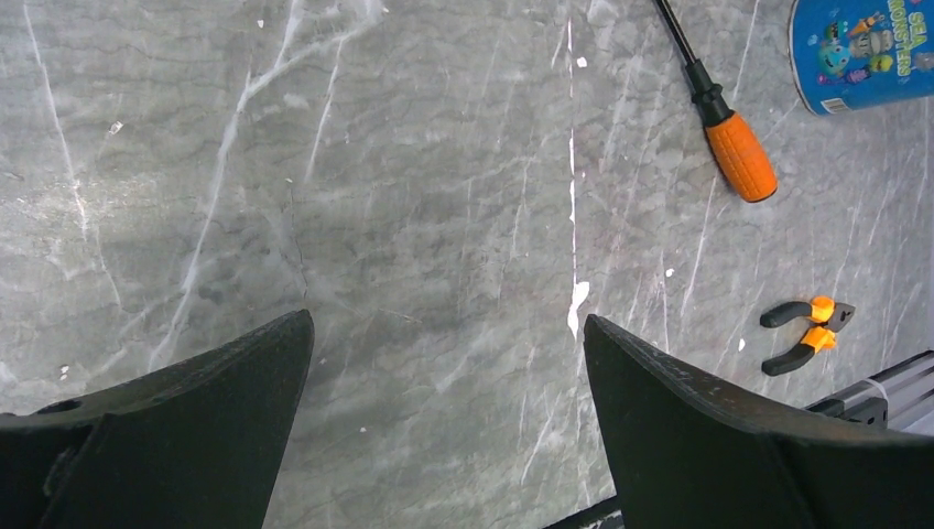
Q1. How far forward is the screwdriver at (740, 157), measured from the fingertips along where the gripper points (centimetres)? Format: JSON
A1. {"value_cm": 17.3}

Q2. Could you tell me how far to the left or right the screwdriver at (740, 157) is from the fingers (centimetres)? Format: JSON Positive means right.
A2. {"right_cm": 18.5}

